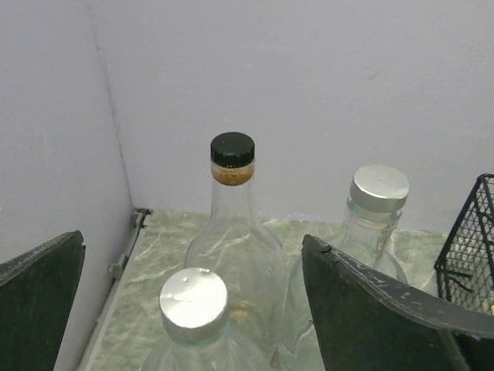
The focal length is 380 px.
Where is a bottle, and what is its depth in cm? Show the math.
Location: (234, 248)
Opposite edges: (185, 264), (277, 239)
Apparent size = sqrt((277 - 185)^2 + (264 - 239)^2) = 95 px
Physical size: about 7.9 cm
Distance = focal length * physical size / apparent size = 380 * 7.9 / 95 = 31.6 cm
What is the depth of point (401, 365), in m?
0.07
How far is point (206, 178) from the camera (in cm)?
54.5
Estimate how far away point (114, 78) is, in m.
0.47
